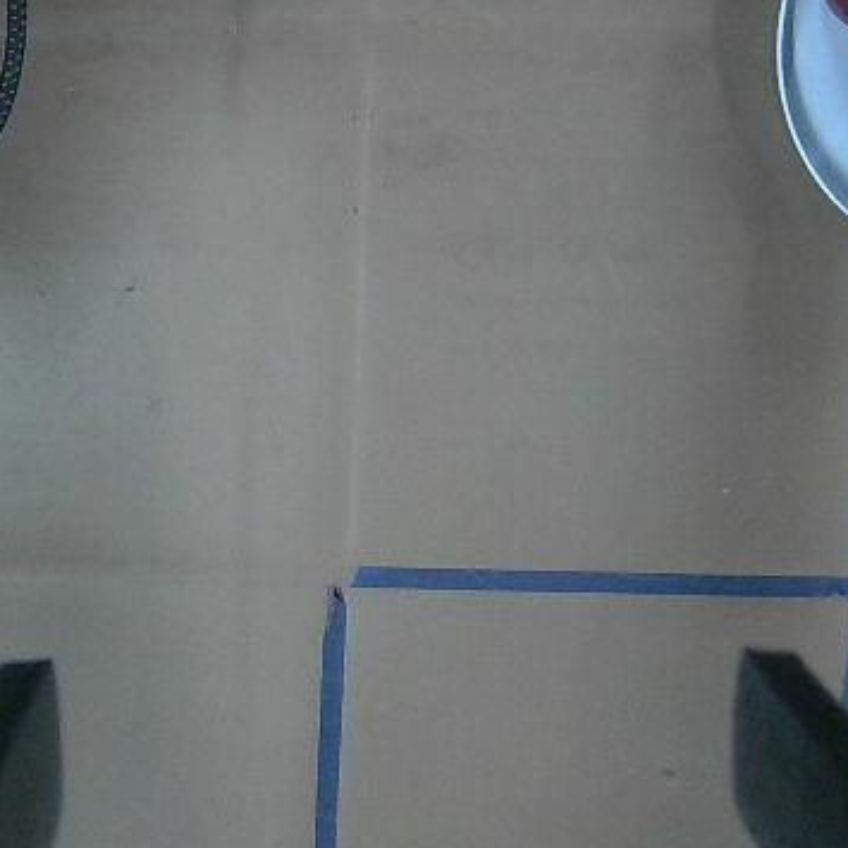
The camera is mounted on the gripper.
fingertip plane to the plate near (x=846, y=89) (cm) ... 29.0
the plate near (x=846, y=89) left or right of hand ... right
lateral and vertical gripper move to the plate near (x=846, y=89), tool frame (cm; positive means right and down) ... 20.1, -10.9
